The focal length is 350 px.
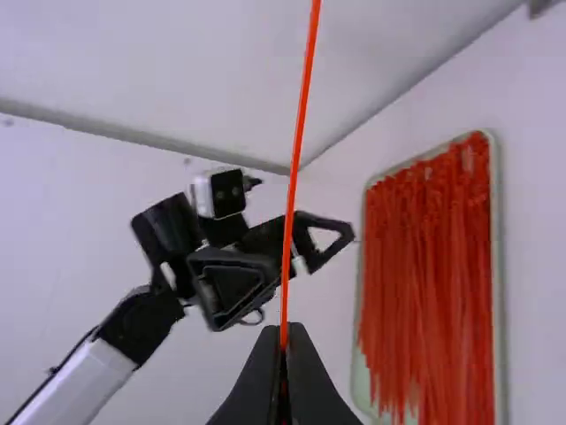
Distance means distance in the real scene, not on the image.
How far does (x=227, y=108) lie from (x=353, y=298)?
18.27 inches

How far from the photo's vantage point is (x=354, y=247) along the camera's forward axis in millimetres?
632

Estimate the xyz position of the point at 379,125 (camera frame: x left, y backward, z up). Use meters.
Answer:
(-0.175, -0.632, 0.166)

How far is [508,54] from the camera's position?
0.397 metres

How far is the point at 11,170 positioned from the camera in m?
0.786

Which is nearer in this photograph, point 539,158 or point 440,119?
point 539,158

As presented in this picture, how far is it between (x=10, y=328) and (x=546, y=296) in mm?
938

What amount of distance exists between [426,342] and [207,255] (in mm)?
306

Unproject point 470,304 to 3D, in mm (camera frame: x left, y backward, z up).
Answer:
(-201, -370, -94)

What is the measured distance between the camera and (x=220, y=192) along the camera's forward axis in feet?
1.027

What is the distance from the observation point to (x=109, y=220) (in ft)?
2.756

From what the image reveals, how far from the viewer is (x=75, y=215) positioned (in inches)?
32.09

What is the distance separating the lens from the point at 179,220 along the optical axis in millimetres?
358

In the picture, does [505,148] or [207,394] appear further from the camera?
[207,394]

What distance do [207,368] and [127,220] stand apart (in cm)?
41.5

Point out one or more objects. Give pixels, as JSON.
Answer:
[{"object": "thin red cable tie", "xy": [296, 150]}]

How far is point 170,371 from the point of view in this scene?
82.6 centimetres

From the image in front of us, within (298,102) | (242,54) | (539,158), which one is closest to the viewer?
(539,158)
